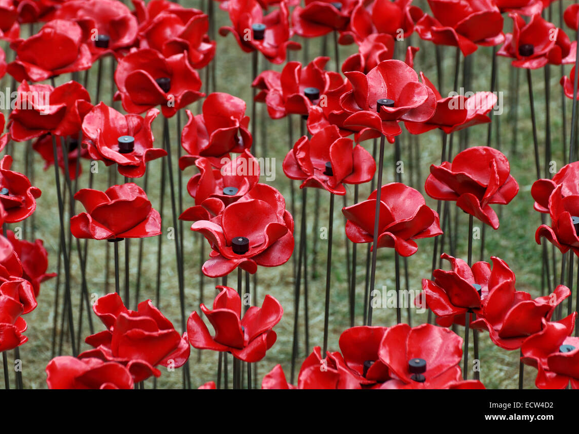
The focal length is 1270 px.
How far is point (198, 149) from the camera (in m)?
1.74
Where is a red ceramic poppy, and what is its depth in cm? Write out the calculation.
Pixel: (137, 338)
Endpoints: (94, 311), (187, 359)
Span in pixels = √((187 - 94)² + (359 - 311)²) = 105 px
True span ≈ 11.5 cm
Distance = focal length × true span / span in pixels = 1270 × 11.5 / 105 = 139.1 cm
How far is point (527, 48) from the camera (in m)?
1.93
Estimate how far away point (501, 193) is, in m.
1.58
